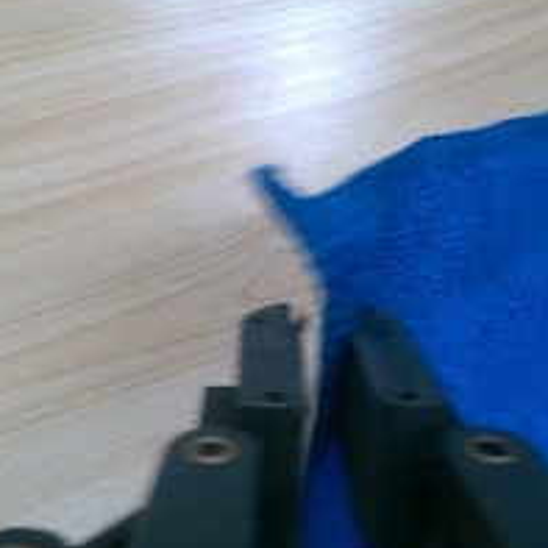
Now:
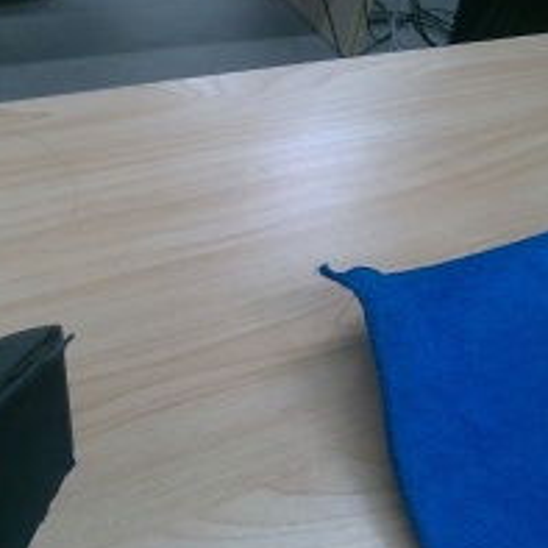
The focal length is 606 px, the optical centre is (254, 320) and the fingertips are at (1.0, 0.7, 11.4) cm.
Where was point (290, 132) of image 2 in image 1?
[205, 19]
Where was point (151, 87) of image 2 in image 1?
out of view
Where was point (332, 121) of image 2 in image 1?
[264, 2]
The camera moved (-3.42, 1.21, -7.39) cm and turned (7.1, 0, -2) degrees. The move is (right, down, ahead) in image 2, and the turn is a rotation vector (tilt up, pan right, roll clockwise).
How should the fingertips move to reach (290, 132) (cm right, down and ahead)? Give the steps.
Same point in image 1: (205, 19)
Lens distortion: small
Without the rotation = (205, 19) rotated by (-7.1, 0, 2) degrees = (216, 106)
Disparity in x = 216 - 290 = -74 px
Pixels from centre = 216 - 254 = -38 px
Depth = (focal length · move right - pixels from centre · move ahead) / disparity = (606 · (-3.42) - (-38) · (-7.39)) / (-74) = (-2072.52 - 280.82) / (-74) = -2353.34 / (-74) = 31.8 cm
Right of the camera = (x - centre x) · depth / focal length = (290 - 254) · 31.8 / 606 = 1.9 cm
Down from the camera = (y - centre y) · depth / focal length = (132 - 320) · 31.8 / 606 = -9.9 cm
From the fingertips = (right, down, depth) - fingertips = (1.9, -9.9, 31.8) - (1.0, 0.7, 11.4) = (0.9, -10.6, 20.4) cm
Between the fingers? no
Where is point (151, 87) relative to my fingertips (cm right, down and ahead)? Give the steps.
Same point in image 1: out of view, so can't triangulate
Estimated depth ≈ 33.0 cm
Right of the camera = (x - centre x) · depth / focal length = (151 - 254) · 33.0 / 606 = -5.6 cm
Down from the camera = (y - centre y) · depth / focal length = (87 - 320) · 33.0 / 606 = -12.7 cm
From the fingertips = (right, down, depth) - fingertips = (-5.6, -12.7, 33.0) - (1.0, 0.7, 11.4) = (-6.6, -13.4, 21.6) cm
Between the fingers? no
